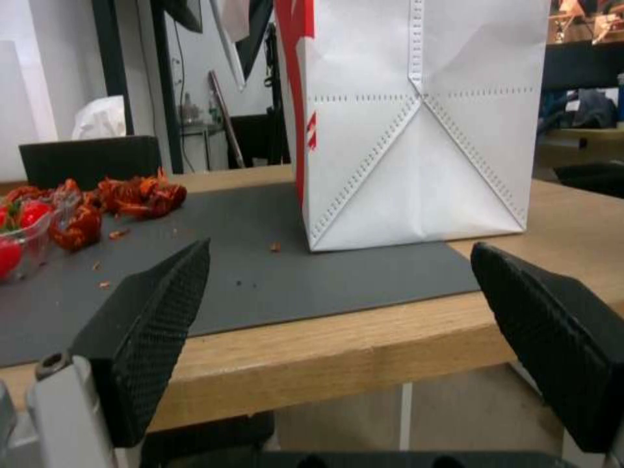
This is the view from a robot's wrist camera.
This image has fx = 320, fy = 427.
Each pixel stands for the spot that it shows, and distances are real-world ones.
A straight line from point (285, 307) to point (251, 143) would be 2.67 m long.
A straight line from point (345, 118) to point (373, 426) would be 1.10 m long.
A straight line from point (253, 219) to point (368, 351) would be 0.25 m long.
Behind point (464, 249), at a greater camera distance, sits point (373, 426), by 0.89 m.
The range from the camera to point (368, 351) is 0.17 m.
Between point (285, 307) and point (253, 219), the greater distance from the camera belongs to point (253, 219).
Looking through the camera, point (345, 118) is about 0.25 m away.
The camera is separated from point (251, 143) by 2.76 m.
